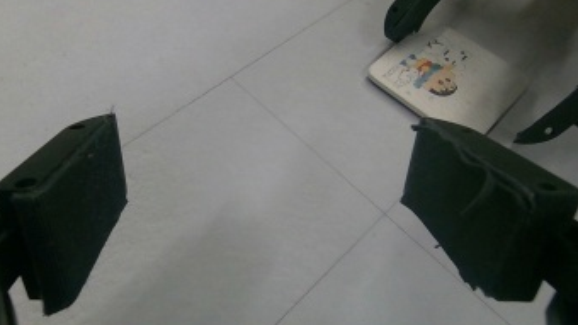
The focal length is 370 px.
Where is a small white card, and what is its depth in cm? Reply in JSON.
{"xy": [447, 79], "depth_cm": 16.9}
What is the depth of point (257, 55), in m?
0.182
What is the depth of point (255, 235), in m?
0.138
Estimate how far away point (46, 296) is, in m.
0.075
